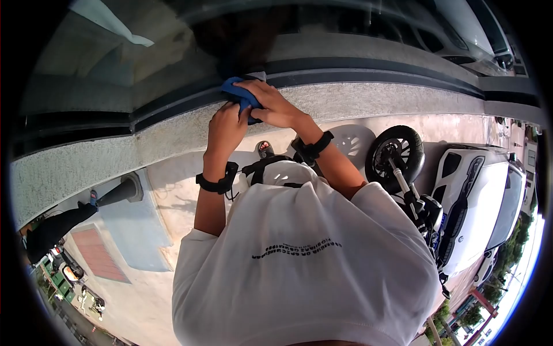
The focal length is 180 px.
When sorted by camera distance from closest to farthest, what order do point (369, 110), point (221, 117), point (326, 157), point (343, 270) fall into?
point (343, 270) → point (221, 117) → point (326, 157) → point (369, 110)

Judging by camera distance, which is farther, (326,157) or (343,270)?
(326,157)

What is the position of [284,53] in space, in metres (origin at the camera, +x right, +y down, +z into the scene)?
(0.014, -0.338, 0.409)

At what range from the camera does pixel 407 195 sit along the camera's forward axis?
2.709ft

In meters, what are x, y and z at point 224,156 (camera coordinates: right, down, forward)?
(-0.112, -0.037, 0.345)

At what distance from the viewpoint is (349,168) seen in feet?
1.21

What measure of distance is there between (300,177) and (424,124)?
6.062ft

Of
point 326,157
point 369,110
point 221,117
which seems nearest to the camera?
point 221,117

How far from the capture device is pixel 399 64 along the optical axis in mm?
401

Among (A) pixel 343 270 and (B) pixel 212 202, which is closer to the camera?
(A) pixel 343 270

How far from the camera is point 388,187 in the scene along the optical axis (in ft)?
3.40

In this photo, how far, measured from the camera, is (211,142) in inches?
13.52

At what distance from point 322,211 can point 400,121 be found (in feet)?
5.11

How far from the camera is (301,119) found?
0.37m

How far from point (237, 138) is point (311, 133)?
157 mm

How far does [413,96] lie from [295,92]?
0.45m

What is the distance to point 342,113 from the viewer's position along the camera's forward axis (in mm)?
473

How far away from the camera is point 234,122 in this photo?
0.34m

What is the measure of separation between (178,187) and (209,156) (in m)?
1.34

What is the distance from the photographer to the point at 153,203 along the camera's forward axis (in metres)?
1.37

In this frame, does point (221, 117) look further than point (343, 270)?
Yes

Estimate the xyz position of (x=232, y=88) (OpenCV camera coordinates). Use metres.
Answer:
(-0.105, -0.193, 0.352)

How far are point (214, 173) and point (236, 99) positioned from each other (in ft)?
0.55
